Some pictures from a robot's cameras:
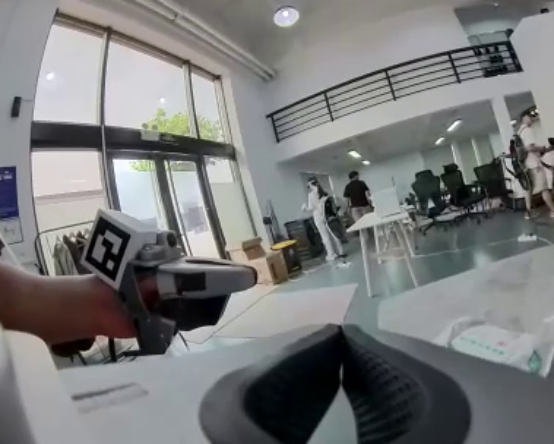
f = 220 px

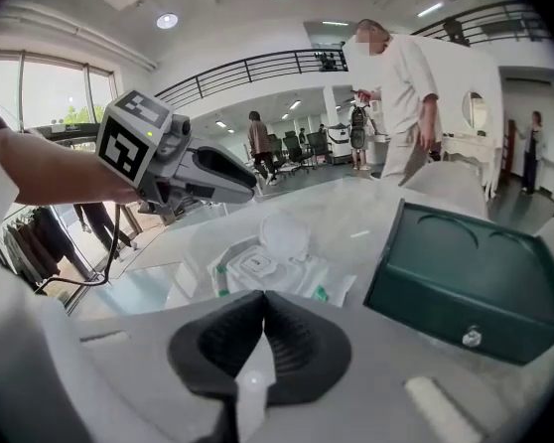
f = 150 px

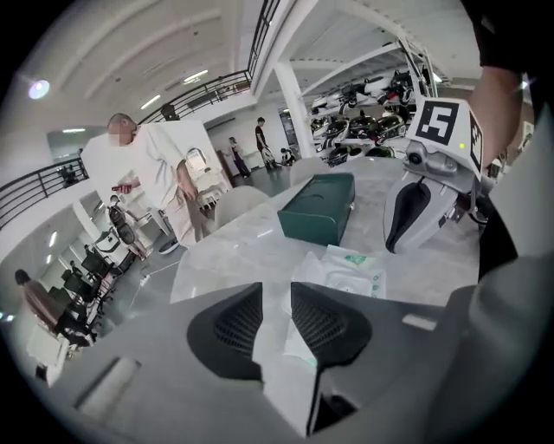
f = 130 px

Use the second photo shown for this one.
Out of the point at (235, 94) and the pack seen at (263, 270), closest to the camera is the pack seen at (263, 270).
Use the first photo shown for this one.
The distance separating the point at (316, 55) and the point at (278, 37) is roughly 134 cm.
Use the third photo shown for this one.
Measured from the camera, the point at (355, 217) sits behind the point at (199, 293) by 5 cm.
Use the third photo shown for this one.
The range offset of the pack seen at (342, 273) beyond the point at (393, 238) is 6 cm.
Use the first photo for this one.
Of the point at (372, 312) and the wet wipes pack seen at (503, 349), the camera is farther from the point at (372, 312).
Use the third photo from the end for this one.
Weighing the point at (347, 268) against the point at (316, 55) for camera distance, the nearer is the point at (347, 268).
